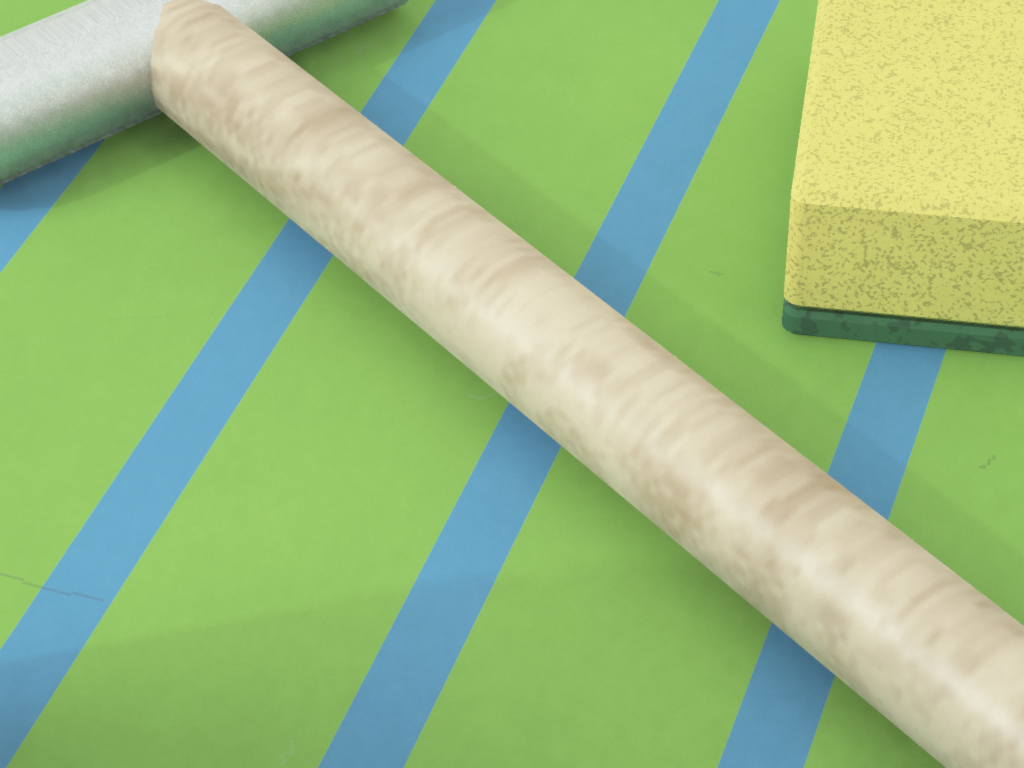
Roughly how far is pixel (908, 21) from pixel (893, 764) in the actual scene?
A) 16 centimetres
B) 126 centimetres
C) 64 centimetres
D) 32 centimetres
A)
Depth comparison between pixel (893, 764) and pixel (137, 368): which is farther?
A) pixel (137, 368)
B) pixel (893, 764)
A)
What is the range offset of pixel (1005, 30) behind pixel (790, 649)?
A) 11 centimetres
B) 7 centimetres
B)
